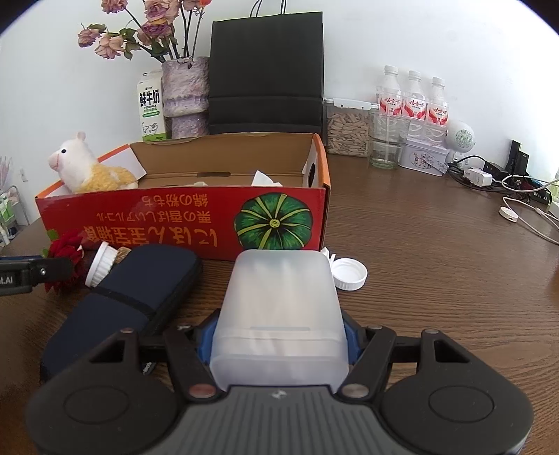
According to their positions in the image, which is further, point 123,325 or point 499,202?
point 499,202

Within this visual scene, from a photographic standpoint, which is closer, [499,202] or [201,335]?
[201,335]

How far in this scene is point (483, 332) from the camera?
0.152 meters

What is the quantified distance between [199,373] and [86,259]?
244 mm

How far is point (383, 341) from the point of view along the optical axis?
0.272 ft

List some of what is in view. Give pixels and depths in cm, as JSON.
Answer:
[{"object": "navy pouch", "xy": [133, 287], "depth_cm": 15.4}, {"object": "translucent white plastic box", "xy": [280, 298], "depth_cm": 12.1}]

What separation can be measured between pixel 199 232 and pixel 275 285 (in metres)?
0.105

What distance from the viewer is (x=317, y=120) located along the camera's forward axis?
1.612 ft

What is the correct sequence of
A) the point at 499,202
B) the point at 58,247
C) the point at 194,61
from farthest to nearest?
the point at 194,61 → the point at 499,202 → the point at 58,247

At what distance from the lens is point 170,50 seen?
428 mm

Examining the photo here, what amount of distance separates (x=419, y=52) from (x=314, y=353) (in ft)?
2.297

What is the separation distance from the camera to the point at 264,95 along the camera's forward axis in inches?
19.07

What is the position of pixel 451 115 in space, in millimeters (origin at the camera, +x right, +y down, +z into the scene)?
(441, -352, 490)

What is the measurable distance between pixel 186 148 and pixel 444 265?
40.2 centimetres

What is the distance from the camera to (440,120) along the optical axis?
473mm

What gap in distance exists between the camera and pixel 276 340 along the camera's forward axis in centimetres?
10.1

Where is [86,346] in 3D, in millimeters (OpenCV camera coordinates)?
(-113, 55, 113)

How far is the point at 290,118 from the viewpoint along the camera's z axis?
502 mm
